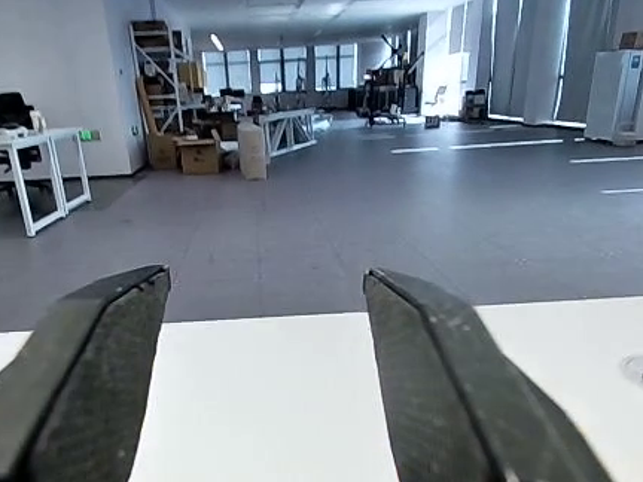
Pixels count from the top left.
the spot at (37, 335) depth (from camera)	63 millimeters
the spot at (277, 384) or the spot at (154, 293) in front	the spot at (154, 293)
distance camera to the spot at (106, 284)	78 millimeters
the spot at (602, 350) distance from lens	436 millimeters
